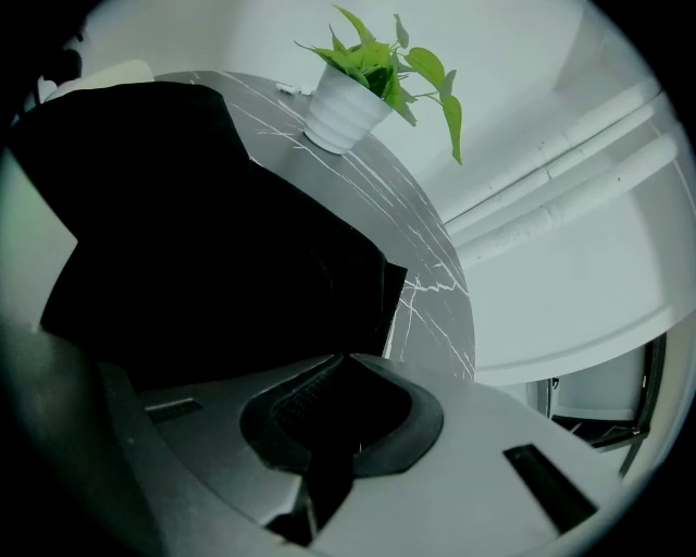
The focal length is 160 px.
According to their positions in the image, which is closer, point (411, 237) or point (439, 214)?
point (411, 237)

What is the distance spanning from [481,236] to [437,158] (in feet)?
1.48

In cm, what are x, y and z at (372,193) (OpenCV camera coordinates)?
(3.7, -12.2, 22.6)

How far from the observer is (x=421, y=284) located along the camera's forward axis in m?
0.21

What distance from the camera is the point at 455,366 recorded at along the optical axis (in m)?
0.20

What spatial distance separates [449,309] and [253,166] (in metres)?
0.32

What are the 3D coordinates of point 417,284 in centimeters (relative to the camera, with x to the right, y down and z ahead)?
(8.9, 1.1, 20.2)

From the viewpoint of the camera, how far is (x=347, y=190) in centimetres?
19.0

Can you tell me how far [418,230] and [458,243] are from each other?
1.322 feet

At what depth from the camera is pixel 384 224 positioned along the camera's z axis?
20.9 cm

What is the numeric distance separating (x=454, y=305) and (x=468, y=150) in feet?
2.59

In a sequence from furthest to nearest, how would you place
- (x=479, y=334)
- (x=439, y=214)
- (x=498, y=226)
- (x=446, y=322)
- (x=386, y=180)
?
(x=479, y=334) > (x=439, y=214) > (x=498, y=226) > (x=386, y=180) > (x=446, y=322)

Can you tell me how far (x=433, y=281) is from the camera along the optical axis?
0.24 metres

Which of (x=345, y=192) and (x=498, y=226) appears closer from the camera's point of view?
(x=345, y=192)

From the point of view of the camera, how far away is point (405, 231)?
0.24 metres

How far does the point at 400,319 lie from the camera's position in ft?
0.53

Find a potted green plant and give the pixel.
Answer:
(364, 76)

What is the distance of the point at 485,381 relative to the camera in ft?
2.01
